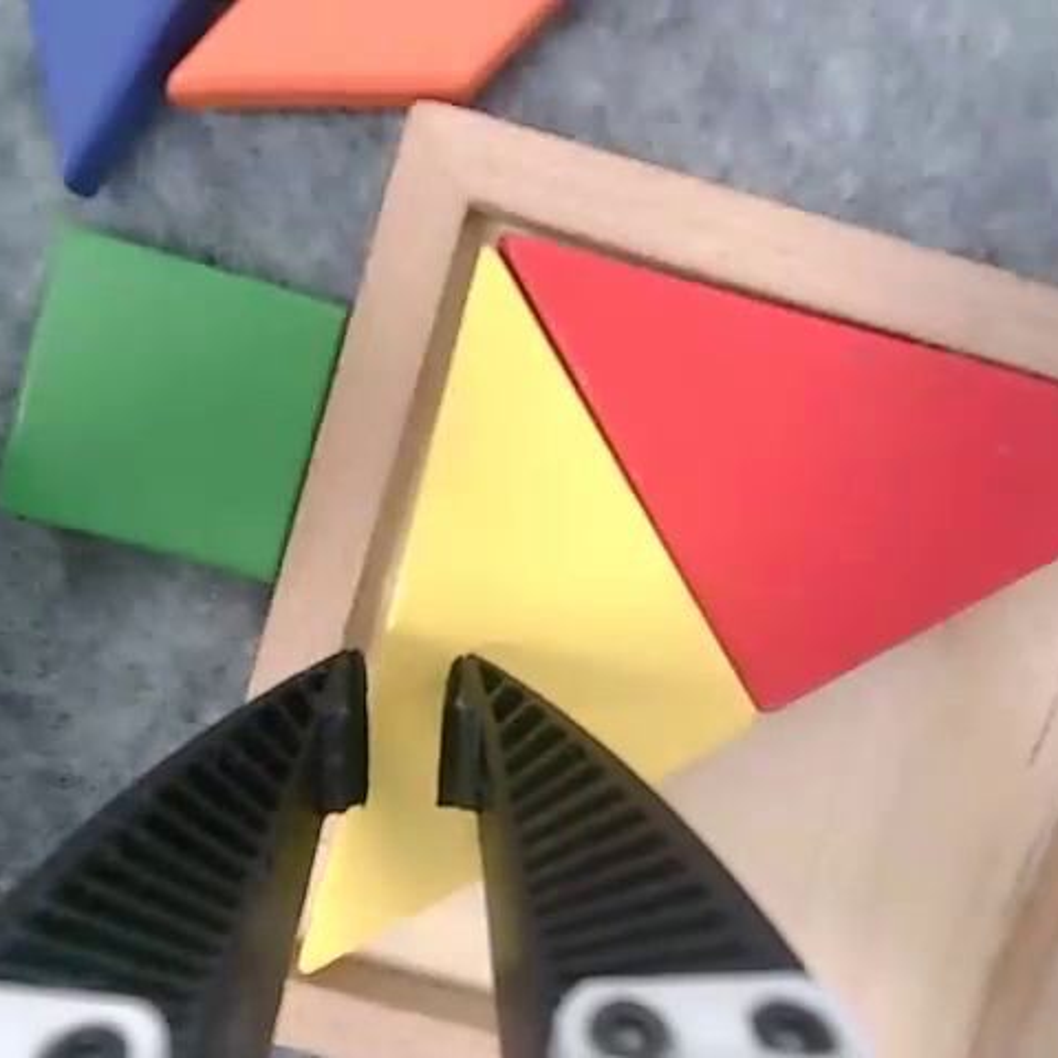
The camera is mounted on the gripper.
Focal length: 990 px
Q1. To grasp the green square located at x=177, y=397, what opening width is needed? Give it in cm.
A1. 3.5 cm

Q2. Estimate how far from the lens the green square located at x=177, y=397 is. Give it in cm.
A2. 12.1 cm

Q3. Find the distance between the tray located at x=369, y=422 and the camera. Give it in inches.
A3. 4.8 in

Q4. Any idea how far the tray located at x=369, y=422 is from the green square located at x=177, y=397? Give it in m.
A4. 0.023 m

